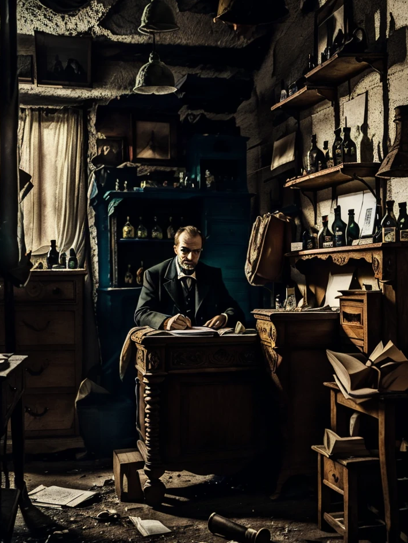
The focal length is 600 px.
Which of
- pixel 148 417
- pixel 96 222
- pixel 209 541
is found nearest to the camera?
pixel 209 541

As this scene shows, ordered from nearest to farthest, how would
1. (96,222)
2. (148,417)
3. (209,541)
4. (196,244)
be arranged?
(209,541)
(148,417)
(196,244)
(96,222)

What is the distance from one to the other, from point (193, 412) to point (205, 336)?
1.60 feet

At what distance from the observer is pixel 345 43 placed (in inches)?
152

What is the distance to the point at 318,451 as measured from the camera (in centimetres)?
323

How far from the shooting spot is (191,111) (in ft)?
20.6

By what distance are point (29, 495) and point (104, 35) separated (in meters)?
4.31

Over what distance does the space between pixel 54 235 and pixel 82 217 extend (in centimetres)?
33

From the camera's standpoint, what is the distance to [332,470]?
3.16m

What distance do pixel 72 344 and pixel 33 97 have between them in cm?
256

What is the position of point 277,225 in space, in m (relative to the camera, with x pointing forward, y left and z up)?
(4.87, -0.60, 0.37)

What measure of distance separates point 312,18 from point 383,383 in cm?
338

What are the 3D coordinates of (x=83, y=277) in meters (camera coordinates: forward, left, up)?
(5.26, 1.05, -0.05)

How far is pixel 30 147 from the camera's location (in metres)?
6.00

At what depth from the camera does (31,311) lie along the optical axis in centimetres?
511

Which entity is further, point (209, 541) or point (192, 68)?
point (192, 68)

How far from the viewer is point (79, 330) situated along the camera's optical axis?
519 centimetres

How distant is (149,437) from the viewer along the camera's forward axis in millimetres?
3701

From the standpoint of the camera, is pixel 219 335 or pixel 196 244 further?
pixel 196 244

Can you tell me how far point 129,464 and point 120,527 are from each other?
493mm

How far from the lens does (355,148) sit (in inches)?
161

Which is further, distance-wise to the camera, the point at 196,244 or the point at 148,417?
the point at 196,244

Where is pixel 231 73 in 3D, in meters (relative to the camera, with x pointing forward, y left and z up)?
(6.38, -0.29, 2.11)
